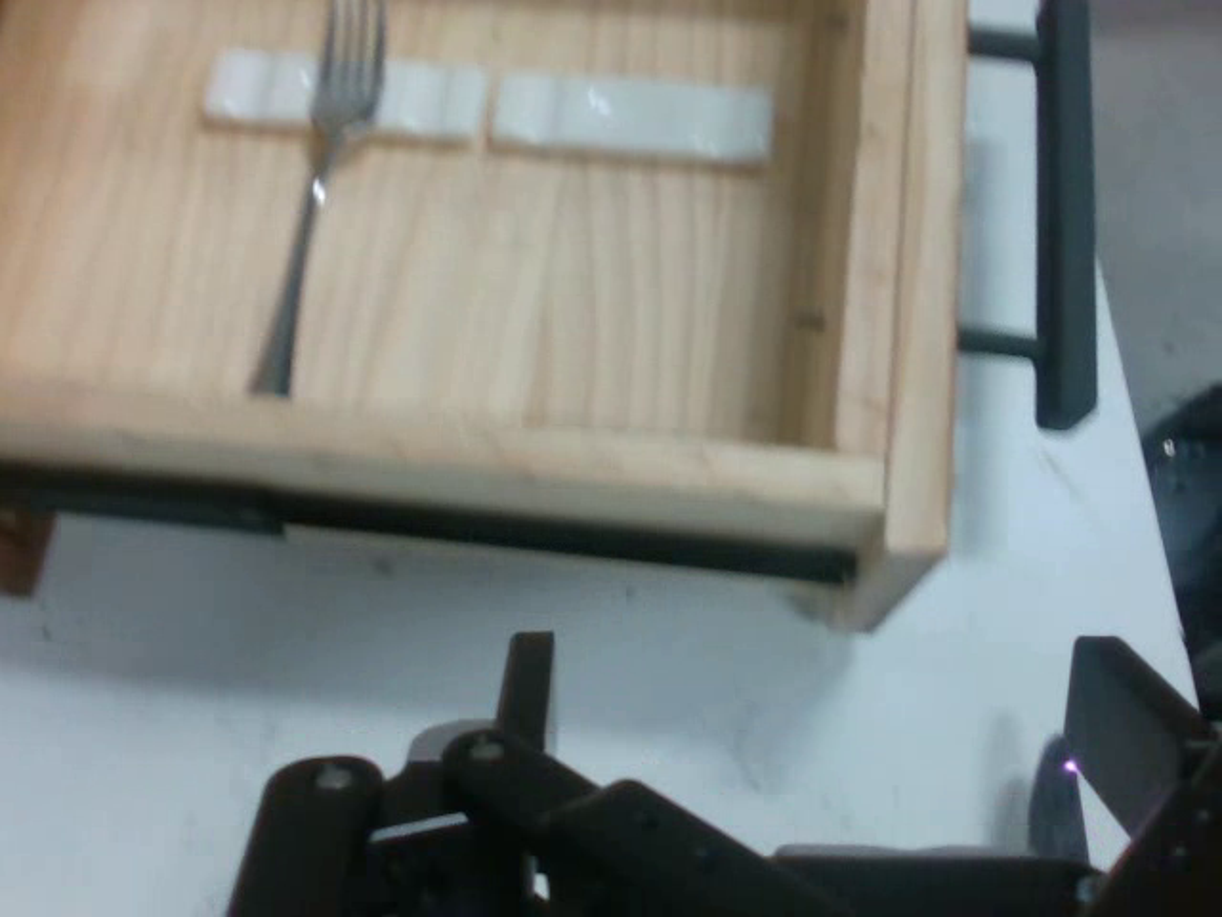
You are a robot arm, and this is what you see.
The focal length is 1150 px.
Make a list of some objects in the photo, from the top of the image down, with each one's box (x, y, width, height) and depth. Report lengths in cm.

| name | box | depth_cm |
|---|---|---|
| silver fork | [252, 0, 134, 395] | 47.8 |
| wooden drawer | [0, 0, 966, 629] | 43.2 |
| white rectangular block | [204, 50, 283, 91] | 47.9 |
| white rectangular block | [493, 73, 280, 91] | 46.5 |

